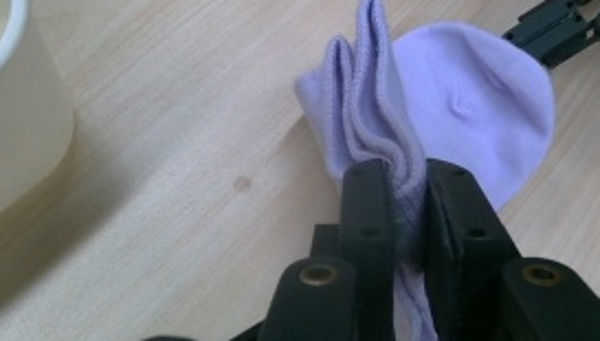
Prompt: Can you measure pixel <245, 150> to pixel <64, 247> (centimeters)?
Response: Just about 6.8 centimeters.

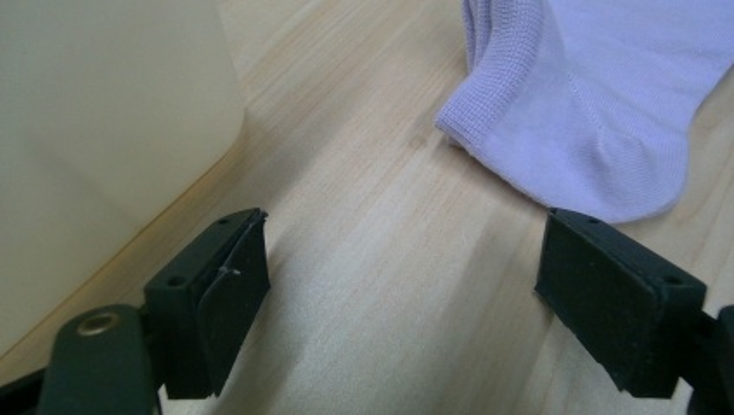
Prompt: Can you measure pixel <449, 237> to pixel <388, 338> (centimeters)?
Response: Just about 3.4 centimeters.

